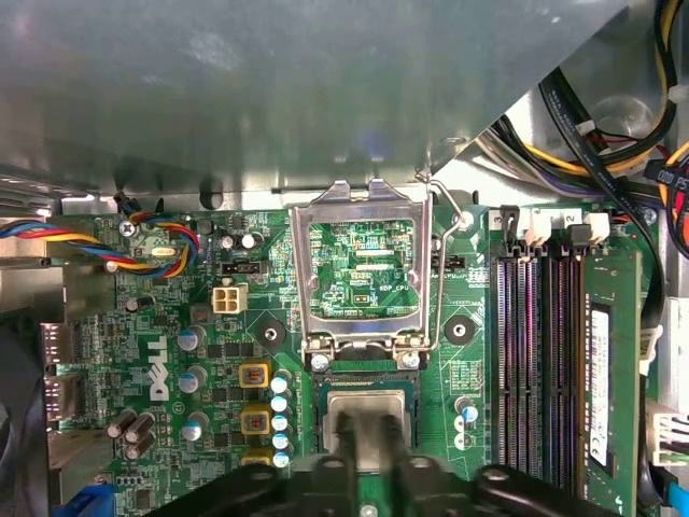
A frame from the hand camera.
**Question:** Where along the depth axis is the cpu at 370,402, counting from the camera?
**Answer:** The camera is 0.164 meters from the cpu at 370,402.

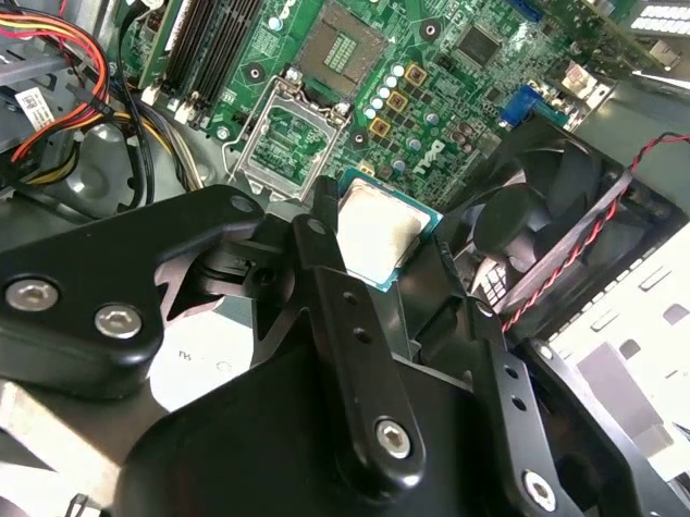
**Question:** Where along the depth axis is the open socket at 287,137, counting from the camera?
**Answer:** The camera is 0.279 meters from the open socket at 287,137.

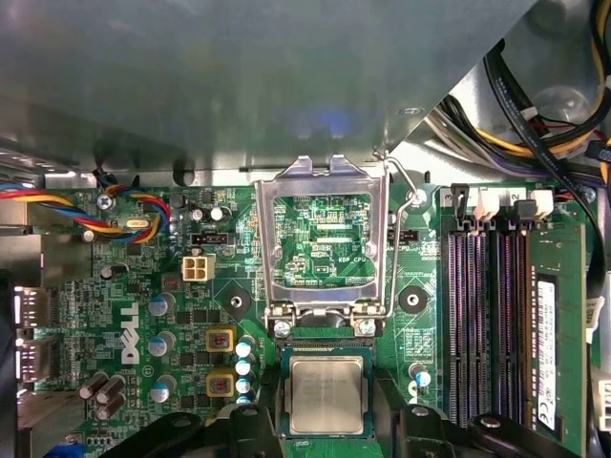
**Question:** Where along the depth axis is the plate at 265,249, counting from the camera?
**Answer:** The camera is 0.146 meters from the plate at 265,249.

